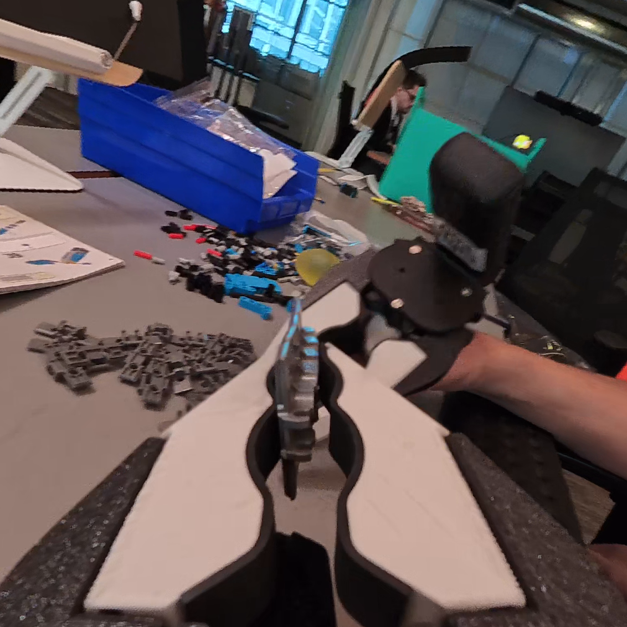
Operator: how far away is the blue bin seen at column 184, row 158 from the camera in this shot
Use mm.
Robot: 615
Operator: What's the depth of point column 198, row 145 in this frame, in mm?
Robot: 602
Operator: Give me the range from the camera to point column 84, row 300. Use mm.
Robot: 343
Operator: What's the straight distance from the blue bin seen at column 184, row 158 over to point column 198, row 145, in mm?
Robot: 27
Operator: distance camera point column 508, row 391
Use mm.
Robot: 370
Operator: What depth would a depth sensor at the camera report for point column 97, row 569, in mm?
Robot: 61
